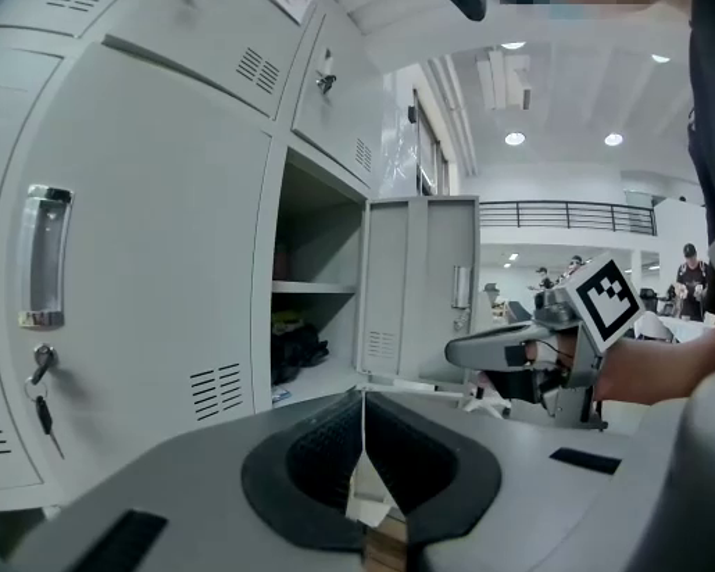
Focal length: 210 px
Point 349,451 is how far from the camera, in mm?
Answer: ~79 millimeters
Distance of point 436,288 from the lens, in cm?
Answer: ~43.8 centimeters
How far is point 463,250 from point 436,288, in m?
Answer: ~0.099 meters
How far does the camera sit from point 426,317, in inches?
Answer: ~17.5 inches
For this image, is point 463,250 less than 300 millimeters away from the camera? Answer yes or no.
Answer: no
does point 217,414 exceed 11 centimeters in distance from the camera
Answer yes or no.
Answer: yes
